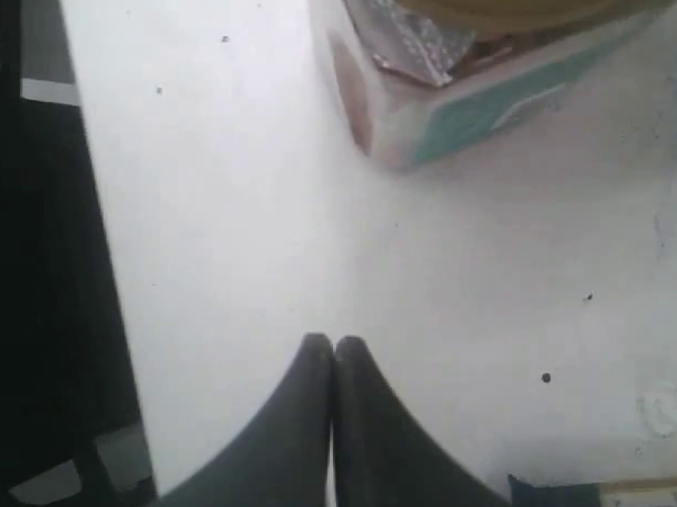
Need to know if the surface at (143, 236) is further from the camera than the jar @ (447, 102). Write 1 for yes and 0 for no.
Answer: 1
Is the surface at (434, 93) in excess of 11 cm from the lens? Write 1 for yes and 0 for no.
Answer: 1
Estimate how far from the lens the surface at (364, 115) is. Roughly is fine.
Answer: 20 cm
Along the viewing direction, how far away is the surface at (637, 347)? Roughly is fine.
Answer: 26 cm
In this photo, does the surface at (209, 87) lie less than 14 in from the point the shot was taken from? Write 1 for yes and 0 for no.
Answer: 1
